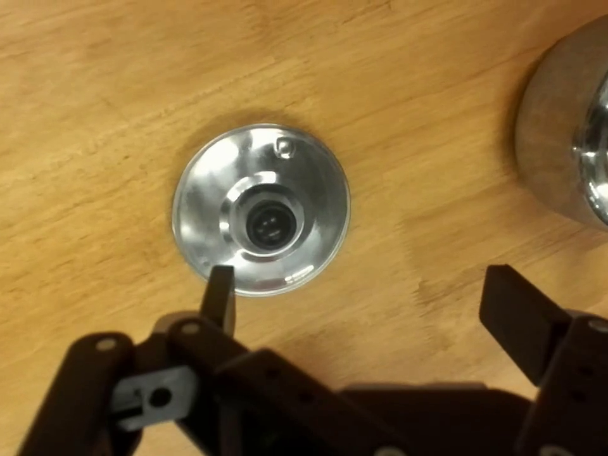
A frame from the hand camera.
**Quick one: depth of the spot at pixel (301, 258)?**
The spot at pixel (301, 258) sits about 0.252 metres away.

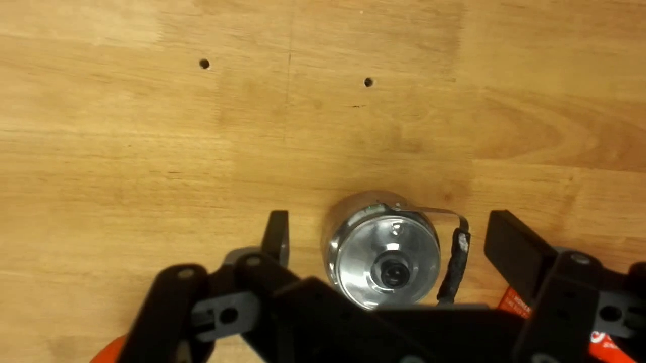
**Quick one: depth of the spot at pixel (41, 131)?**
The spot at pixel (41, 131) sits about 0.356 metres away.

